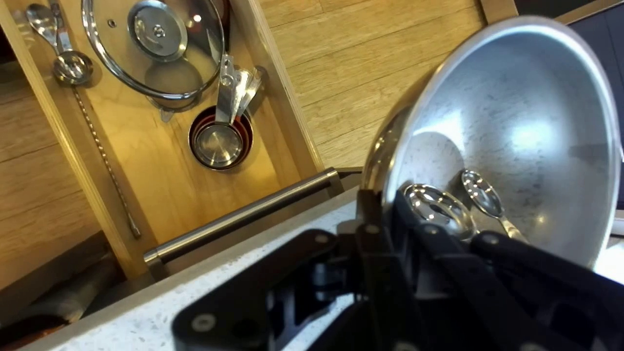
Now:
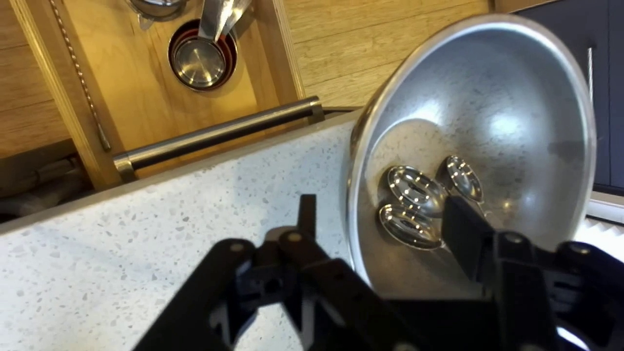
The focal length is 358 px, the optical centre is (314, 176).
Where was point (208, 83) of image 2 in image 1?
[228, 161]
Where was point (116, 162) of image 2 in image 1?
[146, 258]
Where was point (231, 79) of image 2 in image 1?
[249, 155]
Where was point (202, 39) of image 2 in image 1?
[219, 123]
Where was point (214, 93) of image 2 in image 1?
[234, 170]
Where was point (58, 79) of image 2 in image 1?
[90, 180]
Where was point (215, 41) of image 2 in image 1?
[231, 123]
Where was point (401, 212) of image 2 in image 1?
hidden
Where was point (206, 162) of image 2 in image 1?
[232, 252]
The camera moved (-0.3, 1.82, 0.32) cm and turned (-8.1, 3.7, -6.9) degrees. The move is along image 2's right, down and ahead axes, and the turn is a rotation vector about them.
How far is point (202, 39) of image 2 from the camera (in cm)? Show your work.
In image 1: (219, 123)
Lens distortion: small
Without the rotation = (219, 123) rotated by (8.1, -3.7, 6.9) degrees = (201, 55)
Shift in y = 55 - 39 = 16 px
Pixels from centre = 55 - 176 = -121 px
Depth = (focal length × move down - pixels from centre × move ahead) / shift = (358 × 1.82 - (-121) × 0.32) / 16 = (651.56 - (-38.72)) / 16 = 690.28 / 16 = 43.1 cm
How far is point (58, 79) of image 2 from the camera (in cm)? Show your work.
In image 1: (90, 180)
Lens distortion: small
Without the rotation = (90, 180) rotated by (8.1, -3.7, 6.9) degrees = (57, 98)
Shift in y = 98 - 79 = 19 px
Pixels from centre = 98 - 176 = -78 px
Depth = (focal length × move down - pixels from centre × move ahead) / shift = (358 × 1.82 - (-78) × 0.32) / 19 = (651.56 - (-24.96)) / 19 = 676.52 / 19 = 35.6 cm
